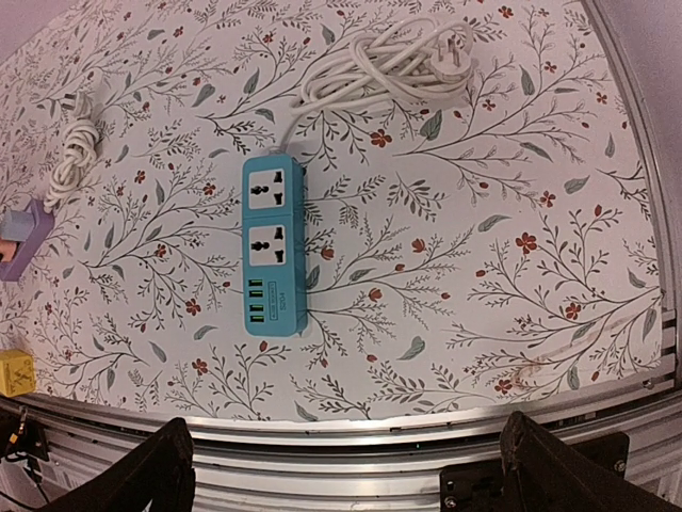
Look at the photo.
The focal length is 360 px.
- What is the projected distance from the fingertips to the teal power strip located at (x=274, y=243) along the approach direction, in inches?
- The teal power strip located at (x=274, y=243): 8.6 in.
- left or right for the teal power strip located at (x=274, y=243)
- I'm going with left.
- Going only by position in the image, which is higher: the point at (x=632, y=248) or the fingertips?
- The point at (x=632, y=248) is higher in the image.
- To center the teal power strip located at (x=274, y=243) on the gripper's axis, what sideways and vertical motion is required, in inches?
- Shift 2.3 in to the left and 1.3 in down.
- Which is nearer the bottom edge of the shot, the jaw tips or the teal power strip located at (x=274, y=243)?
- The jaw tips are closer to the bottom edge than the teal power strip located at (x=274, y=243).
